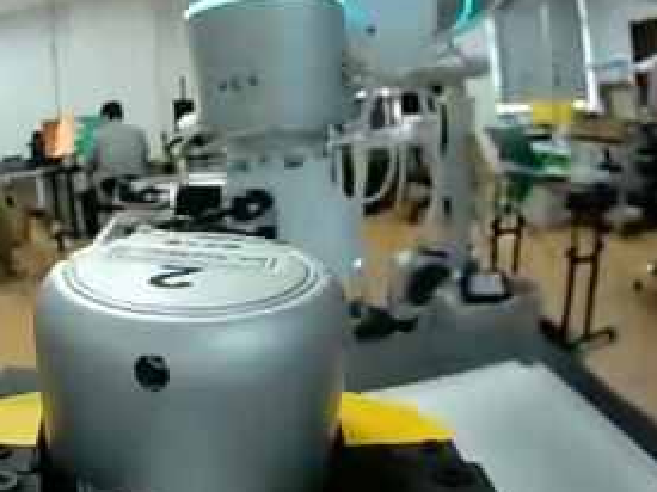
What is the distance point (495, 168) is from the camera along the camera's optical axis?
2454mm

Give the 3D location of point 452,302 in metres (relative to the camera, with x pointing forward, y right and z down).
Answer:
(1.911, 0.484, 0.220)

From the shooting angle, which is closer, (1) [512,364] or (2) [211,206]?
(2) [211,206]

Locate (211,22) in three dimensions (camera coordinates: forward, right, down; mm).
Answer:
(247, -59, -119)

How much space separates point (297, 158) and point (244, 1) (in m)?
0.092

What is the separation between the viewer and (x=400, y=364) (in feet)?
1.877

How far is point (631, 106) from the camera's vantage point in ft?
11.138

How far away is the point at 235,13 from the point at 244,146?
0.246 feet

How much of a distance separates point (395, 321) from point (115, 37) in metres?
3.734

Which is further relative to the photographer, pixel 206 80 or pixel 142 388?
pixel 206 80

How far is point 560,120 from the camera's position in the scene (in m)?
4.200

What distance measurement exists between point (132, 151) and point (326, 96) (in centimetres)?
359.9

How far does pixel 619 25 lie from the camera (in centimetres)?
405.5

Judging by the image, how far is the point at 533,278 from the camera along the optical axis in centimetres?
287.8

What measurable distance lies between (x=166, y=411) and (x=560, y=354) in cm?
58.7

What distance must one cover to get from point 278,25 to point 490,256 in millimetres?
2387

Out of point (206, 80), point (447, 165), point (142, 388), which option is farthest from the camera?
point (447, 165)

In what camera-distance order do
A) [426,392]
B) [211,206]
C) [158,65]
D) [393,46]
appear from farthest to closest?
[158,65] → [426,392] → [393,46] → [211,206]

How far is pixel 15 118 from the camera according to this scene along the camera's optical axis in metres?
4.084

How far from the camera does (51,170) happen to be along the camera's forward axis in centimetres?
392.7

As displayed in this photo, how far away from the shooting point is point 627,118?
3433 mm

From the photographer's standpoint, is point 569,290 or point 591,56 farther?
point 591,56

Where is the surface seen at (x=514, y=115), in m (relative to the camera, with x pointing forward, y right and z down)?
(4.701, 1.906, -1.204)
